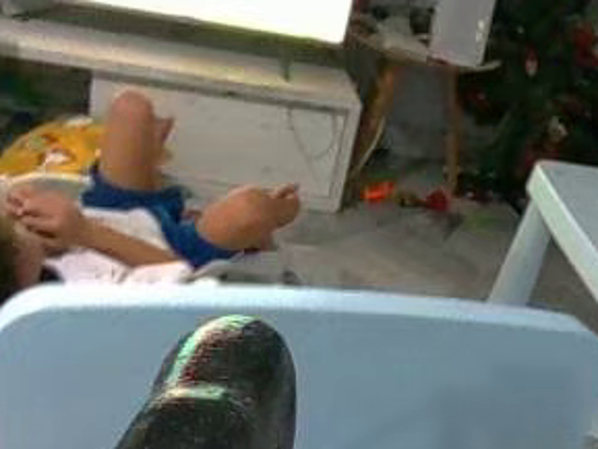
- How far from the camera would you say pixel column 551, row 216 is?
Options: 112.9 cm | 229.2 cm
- 112.9 cm
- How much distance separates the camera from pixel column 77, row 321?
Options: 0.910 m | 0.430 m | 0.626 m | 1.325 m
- 0.430 m
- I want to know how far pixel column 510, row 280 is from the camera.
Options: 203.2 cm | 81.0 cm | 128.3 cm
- 128.3 cm
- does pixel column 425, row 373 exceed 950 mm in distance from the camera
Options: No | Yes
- No
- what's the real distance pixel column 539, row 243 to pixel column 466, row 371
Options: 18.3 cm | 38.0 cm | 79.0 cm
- 79.0 cm
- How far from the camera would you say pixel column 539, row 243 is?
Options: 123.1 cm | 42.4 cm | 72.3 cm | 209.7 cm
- 123.1 cm
